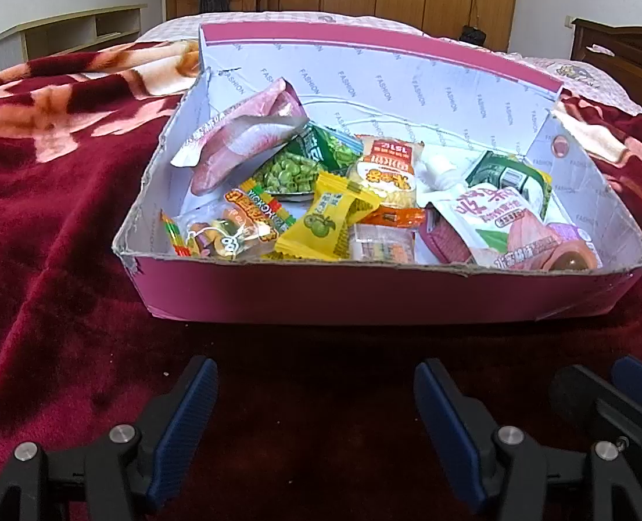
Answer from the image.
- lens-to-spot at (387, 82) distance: 230 mm
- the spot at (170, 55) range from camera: 426 mm
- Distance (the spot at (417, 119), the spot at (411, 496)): 250 mm
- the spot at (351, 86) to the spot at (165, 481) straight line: 250 mm
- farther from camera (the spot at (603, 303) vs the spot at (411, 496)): the spot at (603, 303)
